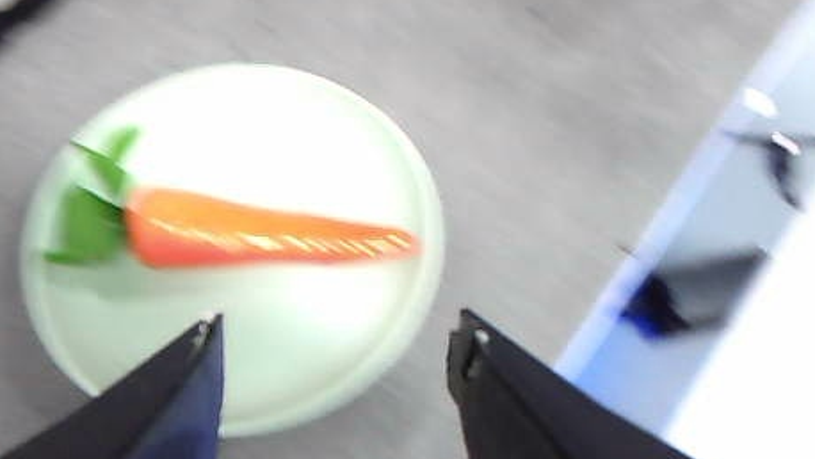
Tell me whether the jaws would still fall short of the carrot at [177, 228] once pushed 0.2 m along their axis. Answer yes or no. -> yes
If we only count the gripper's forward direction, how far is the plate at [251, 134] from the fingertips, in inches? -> 12.5
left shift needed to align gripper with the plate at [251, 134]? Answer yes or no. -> yes
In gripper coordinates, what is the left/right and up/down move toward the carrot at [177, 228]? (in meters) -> left by 0.080, down by 0.094
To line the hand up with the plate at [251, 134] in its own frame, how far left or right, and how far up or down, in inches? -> left by 1.9, down by 2.6
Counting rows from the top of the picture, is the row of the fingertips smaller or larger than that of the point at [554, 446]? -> smaller
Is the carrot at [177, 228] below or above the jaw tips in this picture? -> above
